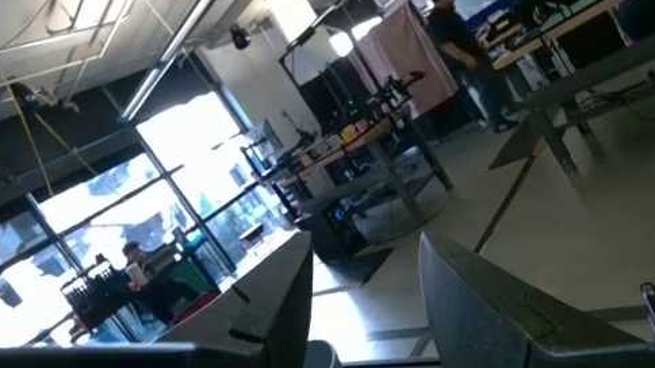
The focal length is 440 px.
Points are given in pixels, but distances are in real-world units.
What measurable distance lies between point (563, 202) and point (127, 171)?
4.066 metres

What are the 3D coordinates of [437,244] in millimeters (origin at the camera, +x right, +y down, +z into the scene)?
(24, 13, 95)

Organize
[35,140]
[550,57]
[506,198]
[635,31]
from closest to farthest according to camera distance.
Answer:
[635,31] < [550,57] < [506,198] < [35,140]

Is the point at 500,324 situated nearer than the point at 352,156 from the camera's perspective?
Yes

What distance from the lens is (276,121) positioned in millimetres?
4919

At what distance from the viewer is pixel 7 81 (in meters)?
4.032

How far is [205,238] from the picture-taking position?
4.547 m

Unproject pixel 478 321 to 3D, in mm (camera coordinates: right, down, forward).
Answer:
(25, 23, 73)

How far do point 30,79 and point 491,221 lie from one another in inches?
168.65

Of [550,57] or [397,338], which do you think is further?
[550,57]

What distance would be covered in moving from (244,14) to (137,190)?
7.458 ft

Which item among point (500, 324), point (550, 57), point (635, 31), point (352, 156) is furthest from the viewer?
point (352, 156)

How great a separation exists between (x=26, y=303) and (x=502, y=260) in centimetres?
409.3

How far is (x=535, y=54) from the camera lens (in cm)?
269.9

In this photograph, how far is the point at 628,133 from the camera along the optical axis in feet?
8.949

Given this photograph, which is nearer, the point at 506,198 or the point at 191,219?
the point at 506,198

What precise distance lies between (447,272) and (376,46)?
5.034 meters

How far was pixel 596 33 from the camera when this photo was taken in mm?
2362

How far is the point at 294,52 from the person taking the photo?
15.874ft

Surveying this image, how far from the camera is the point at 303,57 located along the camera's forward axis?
483.2 cm

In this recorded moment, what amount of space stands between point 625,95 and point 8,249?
508.0 cm

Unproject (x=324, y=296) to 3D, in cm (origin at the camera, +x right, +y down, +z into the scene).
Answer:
(-2.4, 87.7, 342.5)

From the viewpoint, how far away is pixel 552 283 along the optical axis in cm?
189.9
